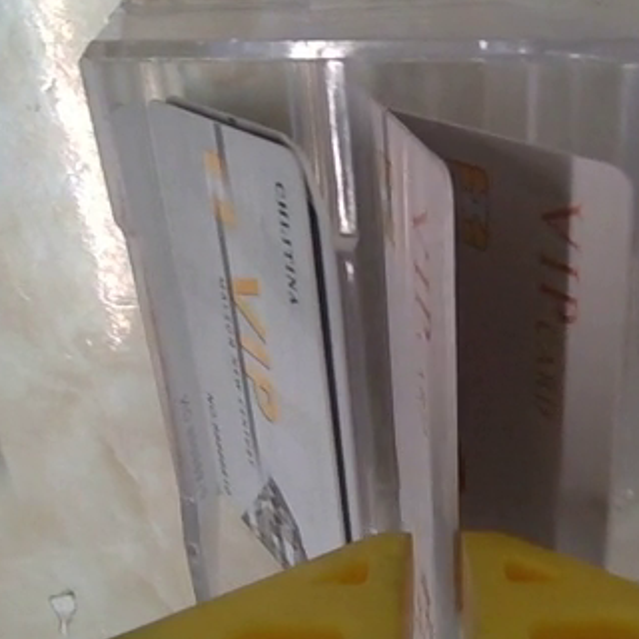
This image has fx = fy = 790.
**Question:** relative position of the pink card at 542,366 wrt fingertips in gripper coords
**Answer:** 1.3 cm to the right; 2.0 cm up; 1.4 cm forward.

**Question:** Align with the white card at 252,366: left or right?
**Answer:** Left.

